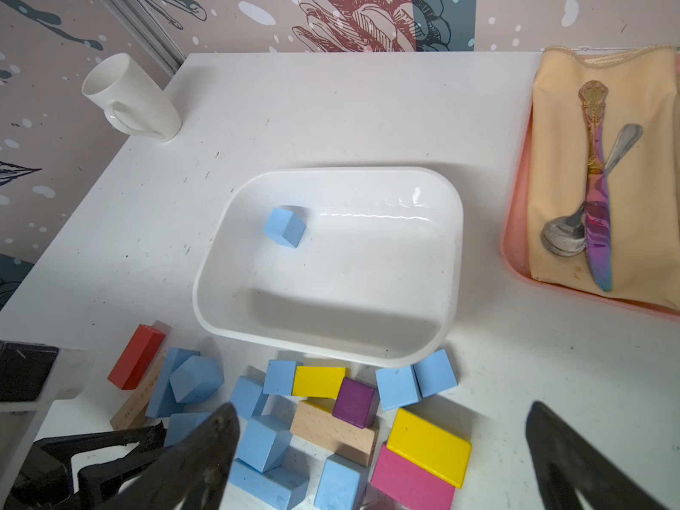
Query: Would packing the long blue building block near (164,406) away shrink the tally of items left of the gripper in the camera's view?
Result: yes
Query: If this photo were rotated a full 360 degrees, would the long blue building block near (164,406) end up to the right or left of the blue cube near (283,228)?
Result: left
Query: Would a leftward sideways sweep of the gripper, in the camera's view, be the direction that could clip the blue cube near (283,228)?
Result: yes
